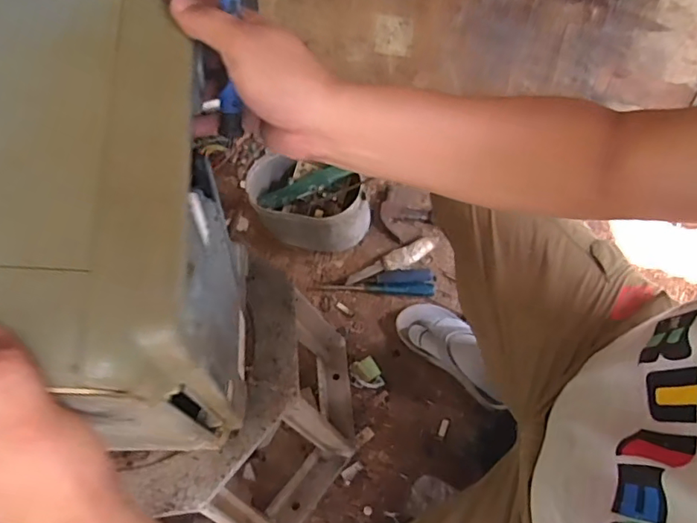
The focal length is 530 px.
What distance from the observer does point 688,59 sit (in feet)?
3.029

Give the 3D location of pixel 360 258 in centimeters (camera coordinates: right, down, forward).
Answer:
(2.8, -0.6, 111.6)

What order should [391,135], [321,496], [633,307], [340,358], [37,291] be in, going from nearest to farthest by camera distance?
[37,291], [391,135], [633,307], [321,496], [340,358]

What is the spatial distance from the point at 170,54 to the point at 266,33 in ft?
0.208

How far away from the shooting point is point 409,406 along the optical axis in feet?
3.238

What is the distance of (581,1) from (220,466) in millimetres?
970

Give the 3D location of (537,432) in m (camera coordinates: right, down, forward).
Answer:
(0.177, 0.160, 0.481)

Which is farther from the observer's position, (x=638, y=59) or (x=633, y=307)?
(x=638, y=59)

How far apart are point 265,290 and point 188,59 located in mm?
425

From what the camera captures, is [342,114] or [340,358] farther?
[340,358]

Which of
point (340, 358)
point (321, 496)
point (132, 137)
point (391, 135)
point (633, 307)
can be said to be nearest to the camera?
point (132, 137)

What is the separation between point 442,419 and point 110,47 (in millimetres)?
827

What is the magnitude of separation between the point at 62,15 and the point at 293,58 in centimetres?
13.4

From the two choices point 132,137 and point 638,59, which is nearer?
point 132,137

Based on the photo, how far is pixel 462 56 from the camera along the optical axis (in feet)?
3.462

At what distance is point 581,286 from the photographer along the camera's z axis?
1.824 ft

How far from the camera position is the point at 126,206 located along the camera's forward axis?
28.2 centimetres

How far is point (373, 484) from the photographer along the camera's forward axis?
929 mm

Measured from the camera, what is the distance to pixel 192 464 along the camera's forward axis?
625 millimetres

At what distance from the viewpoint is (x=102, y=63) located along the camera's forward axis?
31.9 cm

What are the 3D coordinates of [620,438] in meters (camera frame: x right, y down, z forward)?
(0.175, 0.114, 0.326)

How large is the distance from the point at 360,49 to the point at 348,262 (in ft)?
1.504

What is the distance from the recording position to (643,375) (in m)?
0.327
